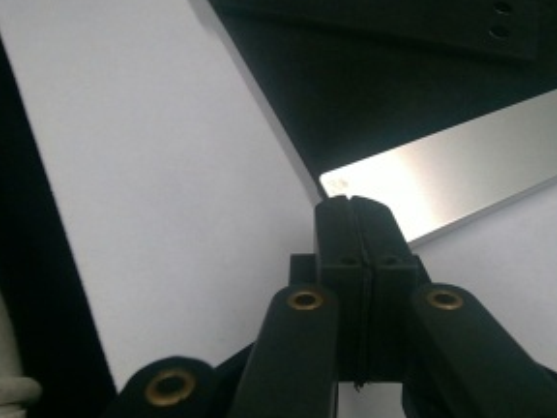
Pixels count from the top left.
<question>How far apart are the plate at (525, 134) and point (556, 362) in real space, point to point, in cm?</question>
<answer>7.6</answer>
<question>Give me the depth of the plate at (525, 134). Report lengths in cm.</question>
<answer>13.2</answer>
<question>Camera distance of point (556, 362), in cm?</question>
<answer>8.9</answer>
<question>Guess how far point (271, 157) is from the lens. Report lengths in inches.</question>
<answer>4.7</answer>
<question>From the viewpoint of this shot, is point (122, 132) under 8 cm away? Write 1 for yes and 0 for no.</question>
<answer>0</answer>
